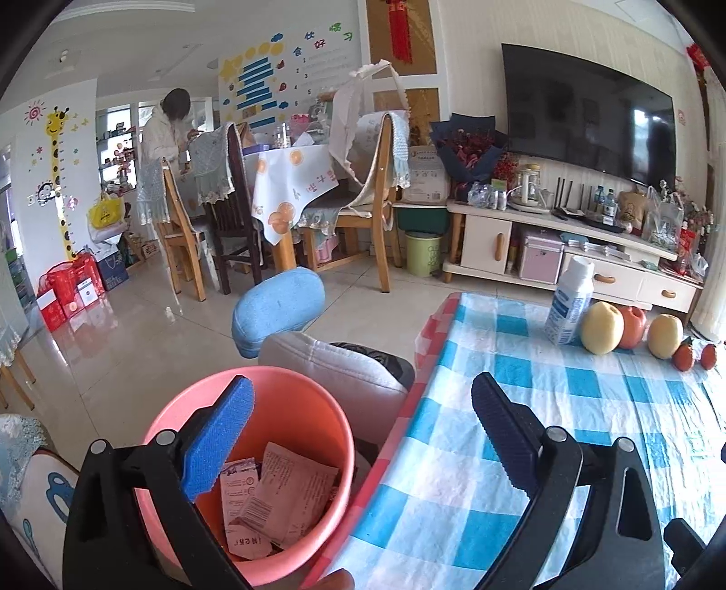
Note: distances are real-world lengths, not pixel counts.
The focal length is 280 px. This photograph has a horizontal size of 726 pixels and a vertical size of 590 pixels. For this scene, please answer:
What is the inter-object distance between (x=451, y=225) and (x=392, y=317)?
63.0 cm

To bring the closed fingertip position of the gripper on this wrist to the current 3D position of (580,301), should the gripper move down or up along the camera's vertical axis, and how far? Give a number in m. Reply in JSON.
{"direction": "up", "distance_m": 0.033}

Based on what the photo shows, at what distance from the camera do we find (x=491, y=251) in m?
1.309

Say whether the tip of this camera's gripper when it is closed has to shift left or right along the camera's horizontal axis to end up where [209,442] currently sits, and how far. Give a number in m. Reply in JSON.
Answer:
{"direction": "left", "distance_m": 0.048}

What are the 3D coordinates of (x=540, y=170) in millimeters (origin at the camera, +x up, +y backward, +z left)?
(734, -1227, -990)

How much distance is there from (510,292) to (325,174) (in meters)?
1.115

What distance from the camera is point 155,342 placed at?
1165mm

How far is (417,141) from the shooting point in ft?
4.815

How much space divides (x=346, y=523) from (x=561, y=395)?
0.933ft

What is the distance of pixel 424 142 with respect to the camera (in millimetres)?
1449

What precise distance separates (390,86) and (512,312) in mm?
1567

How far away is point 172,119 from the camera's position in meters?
1.353

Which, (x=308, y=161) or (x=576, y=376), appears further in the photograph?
(x=308, y=161)

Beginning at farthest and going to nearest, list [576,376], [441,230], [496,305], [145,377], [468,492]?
[441,230] → [145,377] → [496,305] → [576,376] → [468,492]

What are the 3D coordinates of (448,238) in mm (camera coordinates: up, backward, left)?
(346, -1493, -468)

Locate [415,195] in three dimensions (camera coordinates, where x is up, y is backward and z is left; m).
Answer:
(0.580, -1.460, -0.280)

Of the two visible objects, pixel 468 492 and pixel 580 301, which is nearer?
pixel 468 492

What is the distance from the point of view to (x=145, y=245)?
244.3cm

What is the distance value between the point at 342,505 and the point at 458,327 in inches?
12.32

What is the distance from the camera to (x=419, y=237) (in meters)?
1.495

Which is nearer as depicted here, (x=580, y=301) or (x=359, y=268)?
(x=580, y=301)

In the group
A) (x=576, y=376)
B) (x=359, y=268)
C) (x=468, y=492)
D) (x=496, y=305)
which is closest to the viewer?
(x=468, y=492)

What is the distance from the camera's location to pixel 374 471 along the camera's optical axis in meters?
0.222

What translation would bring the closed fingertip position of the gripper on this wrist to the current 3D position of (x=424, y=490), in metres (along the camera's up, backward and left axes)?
(-0.132, -0.070, -0.052)

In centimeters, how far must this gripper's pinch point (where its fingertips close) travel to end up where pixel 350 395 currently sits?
22.2

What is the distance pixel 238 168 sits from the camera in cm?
103.9

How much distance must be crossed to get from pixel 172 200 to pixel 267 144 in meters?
0.609
